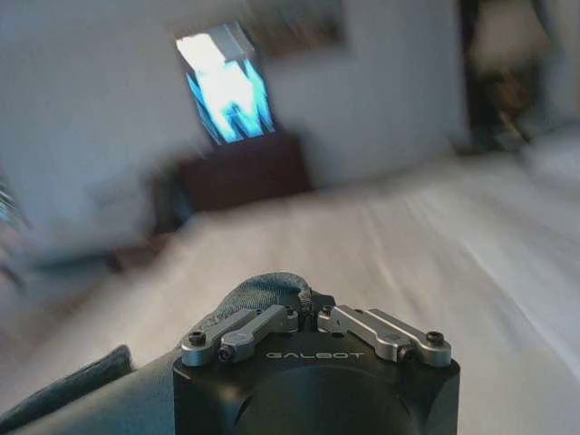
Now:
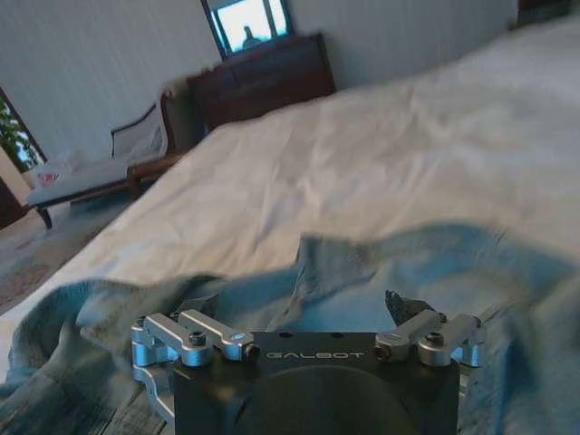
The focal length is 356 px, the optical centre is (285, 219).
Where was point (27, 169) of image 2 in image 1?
[6, 229]
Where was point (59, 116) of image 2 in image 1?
[48, 184]
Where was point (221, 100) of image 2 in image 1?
[208, 185]
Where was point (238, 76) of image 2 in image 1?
[226, 166]
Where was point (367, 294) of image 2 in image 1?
out of view
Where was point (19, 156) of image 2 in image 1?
[0, 215]
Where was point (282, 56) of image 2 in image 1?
[267, 152]
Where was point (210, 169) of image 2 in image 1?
[204, 288]
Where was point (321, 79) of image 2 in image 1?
[301, 174]
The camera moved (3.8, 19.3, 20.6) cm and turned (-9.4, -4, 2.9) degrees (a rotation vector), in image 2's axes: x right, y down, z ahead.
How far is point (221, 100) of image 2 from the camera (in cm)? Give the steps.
In image 1: (208, 185)
Lens distortion: small
With the camera's turn undone = (208, 185) rotated by (9.4, 4, -2.9) degrees = (229, 129)
Parallax in y = 129 - 100 = 29 px
Pixels from centre = 129 - 219 = -90 px
Depth = (focal length * move down - pixels from centre * move ahead) / parallax = (356 * 19.3 - (-90) * 20.6) / 29 = (6870.8 - (-1854)) / 29 = 8724.8 / 29 = 300.9 cm
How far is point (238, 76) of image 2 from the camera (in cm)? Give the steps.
In image 1: (226, 166)
Lens distortion: small
With the camera's turn undone = (226, 166) rotated by (9.4, 4, -2.9) degrees = (245, 108)
Parallax in y = 108 - 76 = 32 px
Pixels from centre = 108 - 219 = -111 px
Depth = (focal length * move down - pixels from centre * move ahead) / parallax = (356 * 19.3 - (-111) * 20.6) / 32 = (6870.8 - (-2286.6)) / 32 = 9157.4 / 32 = 286.2 cm
